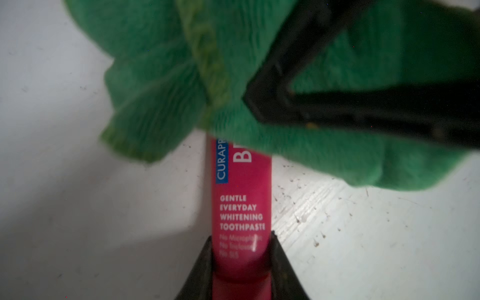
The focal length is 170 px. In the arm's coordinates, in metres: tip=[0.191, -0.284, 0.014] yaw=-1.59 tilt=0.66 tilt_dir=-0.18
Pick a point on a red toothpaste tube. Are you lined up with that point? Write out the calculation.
Red toothpaste tube: pixel (241, 202)
Spot straight below the gripper: (239, 242)
Offset right in the image ≈ 0.000 m
Offset up in the image ≈ 0.022 m
Image right, in the arm's axes = (cos(yaw), sin(yaw)) = (cos(-1.59), sin(-1.59)) = (-0.019, -1.000)
Image up, in the arm's axes = (-sin(yaw), cos(yaw)) = (1.000, -0.019)
Move = offset right × image right + offset up × image up = 0.000 × (-0.019, -1.000) + 0.022 × (1.000, -0.019) = (0.022, 0.000) m
Goal = tip + move = (0.191, -0.284) + (0.022, 0.000) = (0.213, -0.284) m
Distance to move = √(0.022² + 0.000²) = 0.022 m
Lined up (within 0.02 m)? 0.022 ≥ 0.02, so no
